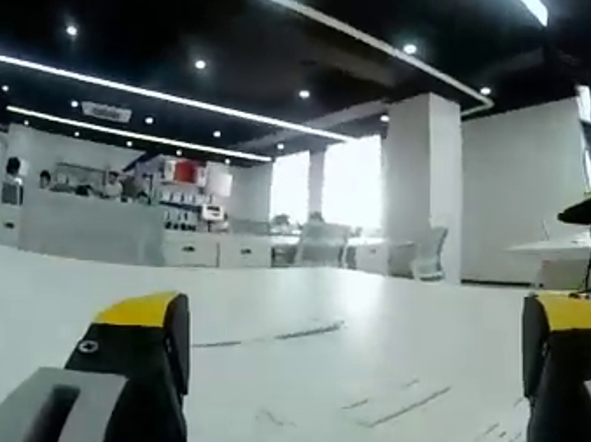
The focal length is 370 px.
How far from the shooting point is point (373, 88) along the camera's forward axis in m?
4.55

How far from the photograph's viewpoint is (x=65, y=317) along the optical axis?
41.0 centimetres

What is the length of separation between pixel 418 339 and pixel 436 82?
456.1 centimetres

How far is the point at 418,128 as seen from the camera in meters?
4.62

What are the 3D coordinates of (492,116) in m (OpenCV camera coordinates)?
(2.928, -1.492, 4.793)

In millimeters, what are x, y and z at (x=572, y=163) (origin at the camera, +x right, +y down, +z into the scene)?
(3510, -579, 3716)

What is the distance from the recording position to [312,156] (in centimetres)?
609.0

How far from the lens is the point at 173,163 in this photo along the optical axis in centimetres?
571.4

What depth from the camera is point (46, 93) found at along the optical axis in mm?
4736

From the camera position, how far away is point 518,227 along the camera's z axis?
14.127ft

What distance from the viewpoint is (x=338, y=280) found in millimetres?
1038

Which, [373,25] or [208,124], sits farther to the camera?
[208,124]

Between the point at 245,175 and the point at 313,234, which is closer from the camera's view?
the point at 313,234

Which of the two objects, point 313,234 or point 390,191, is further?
point 390,191

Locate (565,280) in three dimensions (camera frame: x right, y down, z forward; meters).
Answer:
(1.570, 0.445, 1.769)

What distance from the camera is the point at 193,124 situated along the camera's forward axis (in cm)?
588.1

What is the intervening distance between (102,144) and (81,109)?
730mm

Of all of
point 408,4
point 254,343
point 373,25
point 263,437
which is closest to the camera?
point 263,437

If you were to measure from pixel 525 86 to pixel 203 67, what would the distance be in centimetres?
422.3

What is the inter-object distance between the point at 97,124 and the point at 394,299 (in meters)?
6.21

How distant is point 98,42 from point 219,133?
2729 millimetres

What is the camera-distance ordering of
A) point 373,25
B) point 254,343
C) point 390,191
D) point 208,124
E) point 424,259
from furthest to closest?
point 208,124 > point 390,191 > point 424,259 > point 373,25 > point 254,343

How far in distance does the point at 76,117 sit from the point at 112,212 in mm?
5383
